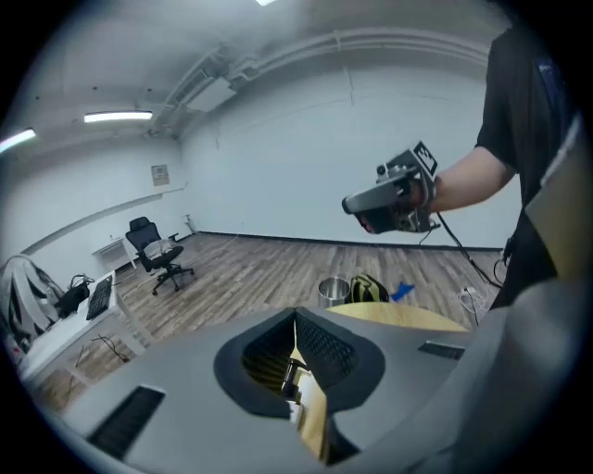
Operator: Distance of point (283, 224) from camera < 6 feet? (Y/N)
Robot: N
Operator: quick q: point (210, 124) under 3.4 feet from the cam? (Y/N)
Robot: N
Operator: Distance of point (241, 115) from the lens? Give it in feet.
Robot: 6.8 feet
